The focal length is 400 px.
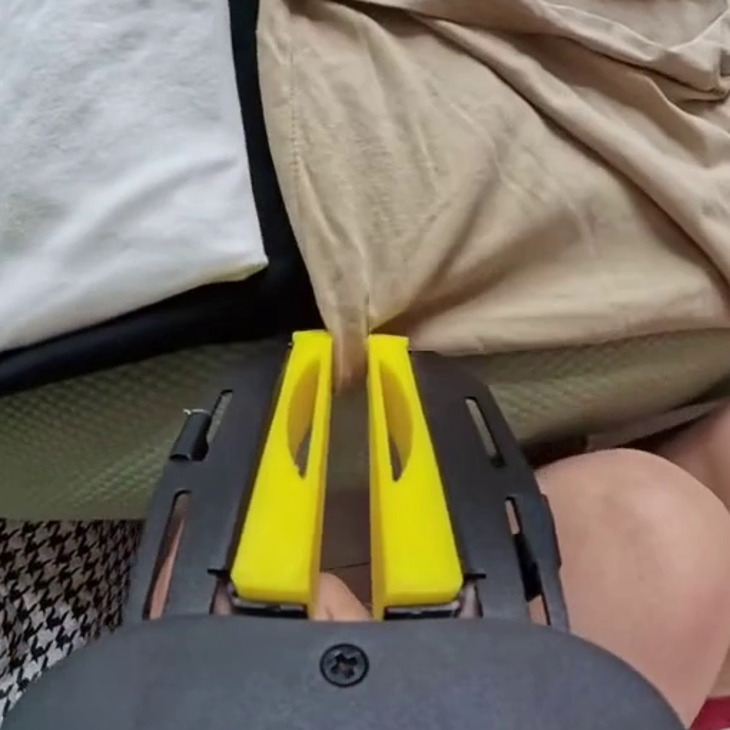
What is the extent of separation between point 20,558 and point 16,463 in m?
0.320

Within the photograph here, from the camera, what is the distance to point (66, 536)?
430 mm

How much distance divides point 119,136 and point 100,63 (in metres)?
0.047

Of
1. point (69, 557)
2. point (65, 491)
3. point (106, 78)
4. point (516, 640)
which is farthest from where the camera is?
point (69, 557)

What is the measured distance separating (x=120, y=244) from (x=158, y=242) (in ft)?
0.060

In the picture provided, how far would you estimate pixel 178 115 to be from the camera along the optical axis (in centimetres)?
15.7

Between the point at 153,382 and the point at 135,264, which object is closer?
the point at 135,264

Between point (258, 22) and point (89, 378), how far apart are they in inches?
8.70

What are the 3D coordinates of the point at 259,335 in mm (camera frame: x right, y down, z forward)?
(-54, -15, 199)

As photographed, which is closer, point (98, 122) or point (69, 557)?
point (98, 122)

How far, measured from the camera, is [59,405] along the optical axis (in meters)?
0.195

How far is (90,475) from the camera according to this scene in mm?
213

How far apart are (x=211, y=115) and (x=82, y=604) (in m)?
0.630

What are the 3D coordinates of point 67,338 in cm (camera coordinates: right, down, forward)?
(-14.2, -1.3, 16.0)

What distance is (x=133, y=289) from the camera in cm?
15.9

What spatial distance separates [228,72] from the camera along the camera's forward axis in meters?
0.163

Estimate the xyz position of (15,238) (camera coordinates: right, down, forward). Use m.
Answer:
(-0.170, -0.062, 0.143)

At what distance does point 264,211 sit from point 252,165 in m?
0.025

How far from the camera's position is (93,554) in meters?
0.471

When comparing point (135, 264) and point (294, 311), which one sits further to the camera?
point (294, 311)

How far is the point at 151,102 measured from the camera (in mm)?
152

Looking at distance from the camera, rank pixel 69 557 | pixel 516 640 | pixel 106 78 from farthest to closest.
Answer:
pixel 69 557 → pixel 106 78 → pixel 516 640

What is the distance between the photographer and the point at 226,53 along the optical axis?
0.527 ft
